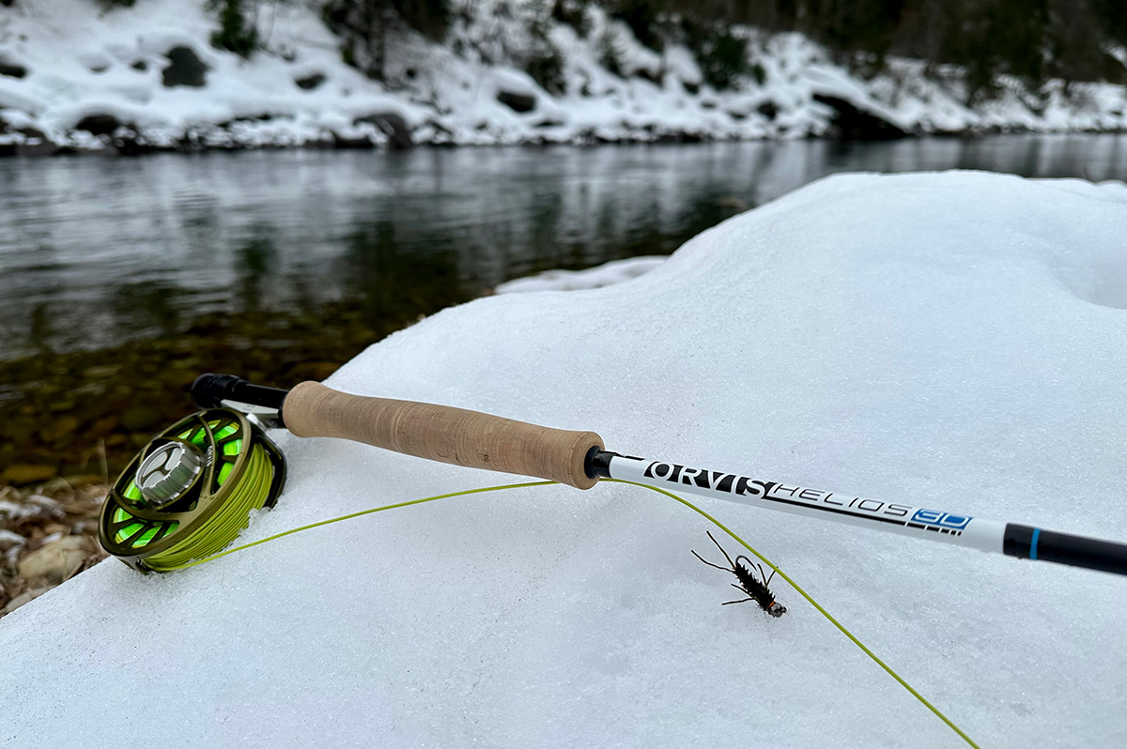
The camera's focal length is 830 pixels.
- How far from the camera would you say the rod grip at pixel (441, 434) is?
- approximately 42.0 centimetres
- How far from the camera would you say the black fly at pixel (748, 581) is?
- approximately 34.5 centimetres
- How far from the camera would you say the fishing reel at pixel (191, 491) is?
- approximately 43.5 centimetres
- The fishing reel at pixel (191, 491): how long?
- approximately 10.3 centimetres
- What's the rod grip at pixel (441, 434)'s width?
- approximately 2.7 centimetres
- how big is the rod grip at pixel (441, 434) lengthwise
- approximately 16.4 centimetres
- In the real world, how long is the black fly at pixel (748, 581)?
- approximately 4.7 centimetres
- the black fly at pixel (748, 581) how wide
- approximately 2.2 centimetres
